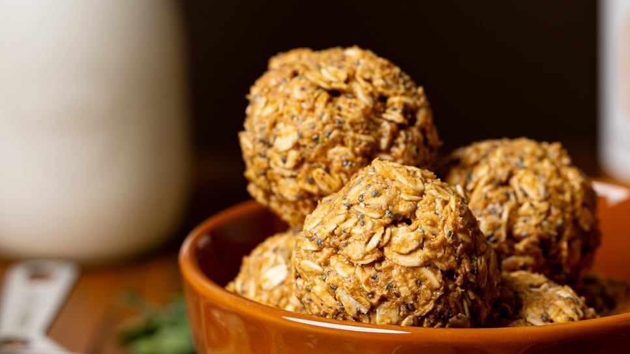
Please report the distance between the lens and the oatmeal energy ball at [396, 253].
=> Close to 0.414 meters.
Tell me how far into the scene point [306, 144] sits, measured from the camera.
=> The camera is 0.445 meters from point [306, 144].
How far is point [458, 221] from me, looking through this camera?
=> That's 0.417 meters.
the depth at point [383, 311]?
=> Looks like 0.415 meters.
